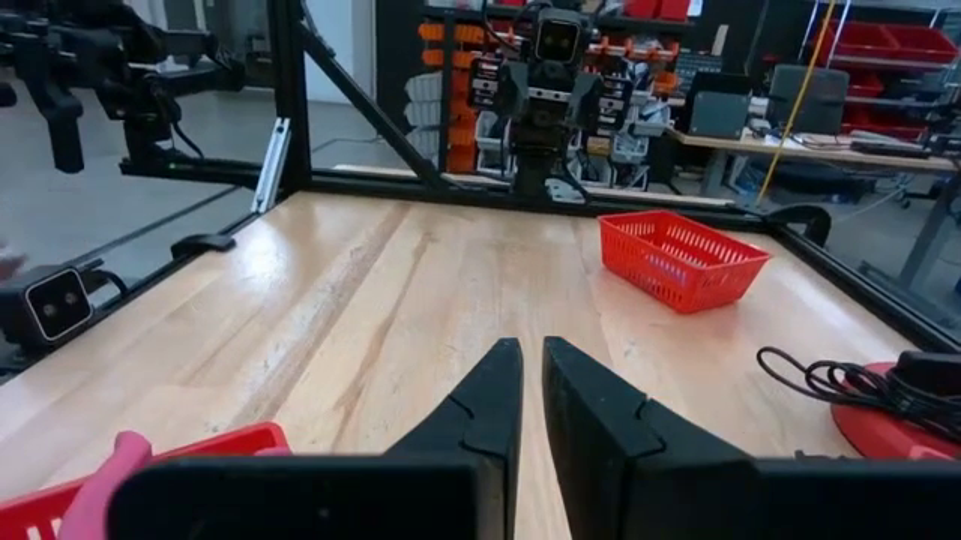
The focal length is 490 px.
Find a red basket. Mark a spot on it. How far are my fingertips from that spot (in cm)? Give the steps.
Where the fingertips would meet: at (530, 357), depth ≈ 10.9 cm
Red basket: at (688, 264), depth ≈ 45.4 cm
Ahead = object depth - fingertip depth = 45.4 - 10.9 = 34.5 cm
Right of the fingertips ≈ 18.1 cm
Down from the fingertips ≈ -2.8 cm
Distance = √(ahead² + right² + down²) = √(34.5² + 18.1² + (-2.8)²) = 39.1 cm
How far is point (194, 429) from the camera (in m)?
0.292
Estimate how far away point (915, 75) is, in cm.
313.6
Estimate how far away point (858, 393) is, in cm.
32.2
